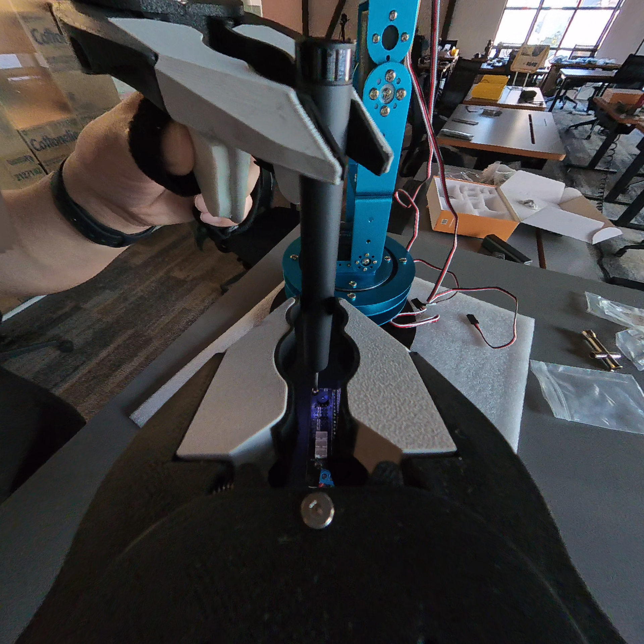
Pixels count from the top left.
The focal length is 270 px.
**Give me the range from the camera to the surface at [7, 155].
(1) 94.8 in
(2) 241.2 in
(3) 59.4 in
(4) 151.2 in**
3

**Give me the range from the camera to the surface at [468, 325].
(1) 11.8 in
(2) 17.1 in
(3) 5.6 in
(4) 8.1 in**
1

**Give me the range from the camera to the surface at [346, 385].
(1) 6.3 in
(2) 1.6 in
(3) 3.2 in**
3

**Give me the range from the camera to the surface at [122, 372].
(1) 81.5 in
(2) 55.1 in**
2

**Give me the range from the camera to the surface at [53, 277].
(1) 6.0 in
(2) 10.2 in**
2

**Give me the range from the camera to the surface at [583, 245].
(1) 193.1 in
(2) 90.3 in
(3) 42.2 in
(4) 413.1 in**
3

